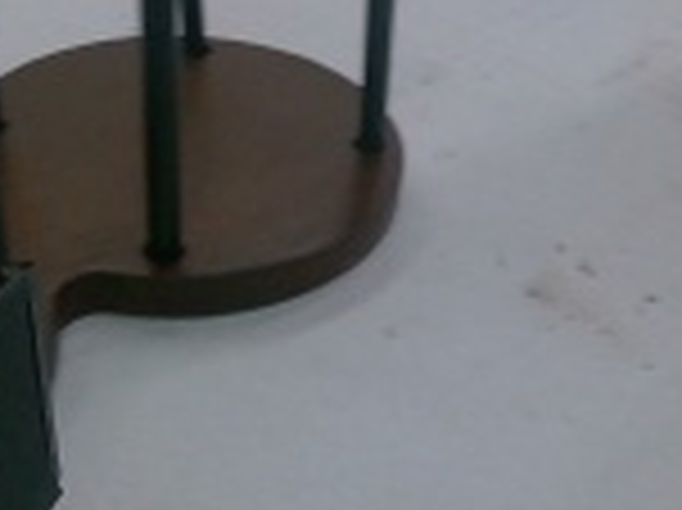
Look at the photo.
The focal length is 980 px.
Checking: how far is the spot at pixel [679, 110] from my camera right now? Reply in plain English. I'd say 295 mm.
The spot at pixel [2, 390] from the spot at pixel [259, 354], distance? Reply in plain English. Looks like 109 mm.
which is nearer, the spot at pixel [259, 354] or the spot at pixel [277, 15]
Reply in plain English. The spot at pixel [259, 354], it seems.
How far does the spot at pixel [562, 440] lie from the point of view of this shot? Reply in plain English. 185 mm, roughly.
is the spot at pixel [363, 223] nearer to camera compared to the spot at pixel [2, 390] No.
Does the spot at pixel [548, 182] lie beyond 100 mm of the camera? Yes.
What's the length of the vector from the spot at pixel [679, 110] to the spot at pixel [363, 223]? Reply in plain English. They're about 129 mm apart.
